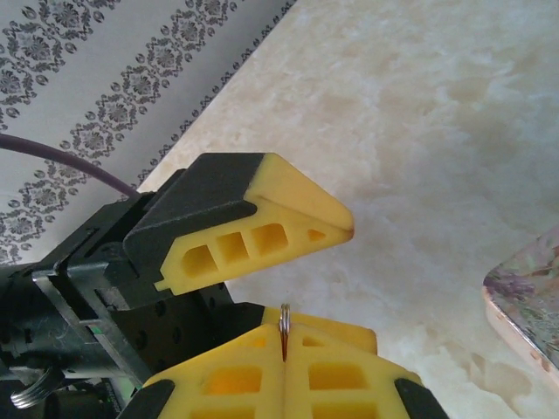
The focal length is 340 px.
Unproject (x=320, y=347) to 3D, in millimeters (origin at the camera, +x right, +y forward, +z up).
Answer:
(9, 77, -30)

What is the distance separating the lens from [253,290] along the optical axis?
0.376 meters

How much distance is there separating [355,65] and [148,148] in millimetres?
382

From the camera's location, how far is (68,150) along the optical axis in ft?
1.755

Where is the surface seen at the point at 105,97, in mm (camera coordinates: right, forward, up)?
(-273, 533, 181)

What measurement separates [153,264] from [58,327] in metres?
0.067

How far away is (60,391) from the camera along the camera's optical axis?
366mm

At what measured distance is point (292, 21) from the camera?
22.12 inches

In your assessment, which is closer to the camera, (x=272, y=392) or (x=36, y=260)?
(x=272, y=392)

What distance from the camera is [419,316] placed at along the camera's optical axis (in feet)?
0.950

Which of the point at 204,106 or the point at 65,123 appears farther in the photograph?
the point at 204,106

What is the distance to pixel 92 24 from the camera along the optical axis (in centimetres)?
47.8

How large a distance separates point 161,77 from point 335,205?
1.815 ft

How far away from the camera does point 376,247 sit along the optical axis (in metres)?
0.333

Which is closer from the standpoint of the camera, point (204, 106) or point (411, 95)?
point (411, 95)

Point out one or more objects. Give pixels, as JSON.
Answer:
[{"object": "small silvery split ring", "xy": [284, 316]}]

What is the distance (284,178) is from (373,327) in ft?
0.773

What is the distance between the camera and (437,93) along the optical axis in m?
0.375
